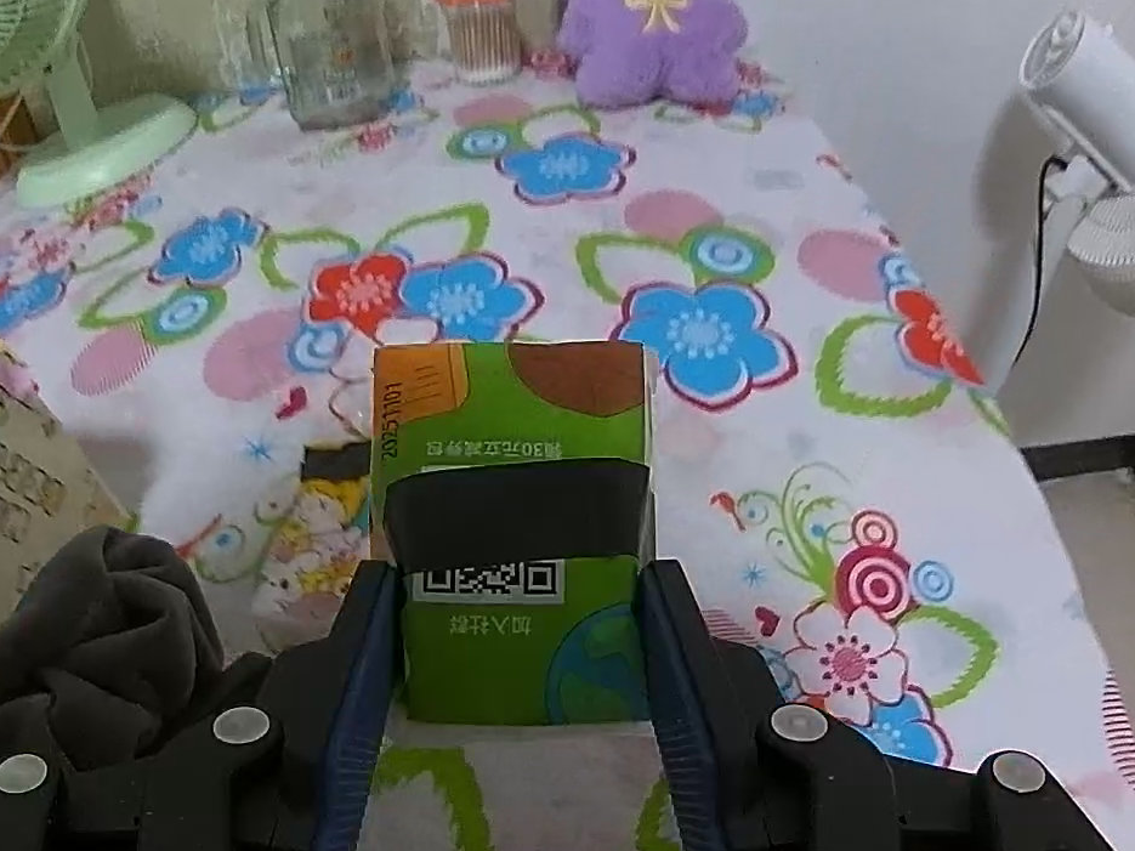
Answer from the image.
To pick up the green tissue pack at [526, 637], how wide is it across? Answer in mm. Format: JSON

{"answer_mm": 46}

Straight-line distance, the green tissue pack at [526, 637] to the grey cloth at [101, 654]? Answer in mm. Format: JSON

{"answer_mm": 65}

